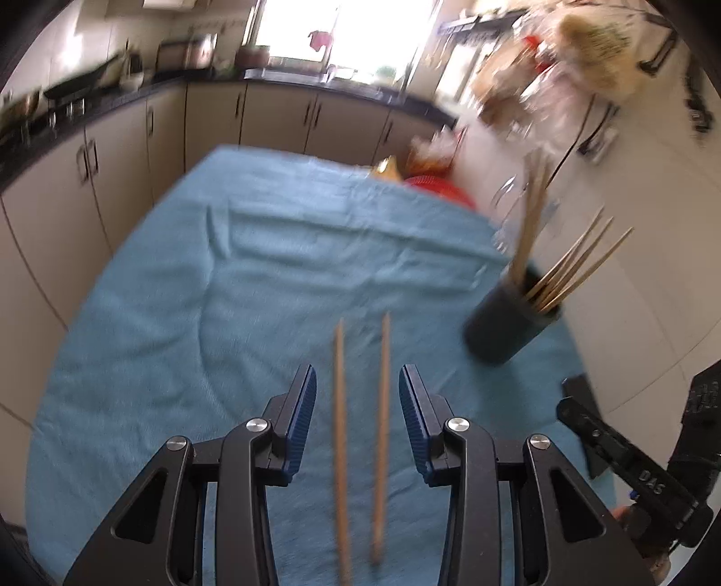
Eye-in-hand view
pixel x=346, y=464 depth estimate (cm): 18.4
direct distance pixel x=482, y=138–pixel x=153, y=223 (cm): 116.6
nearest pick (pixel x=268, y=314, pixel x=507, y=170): pixel x=268, y=314
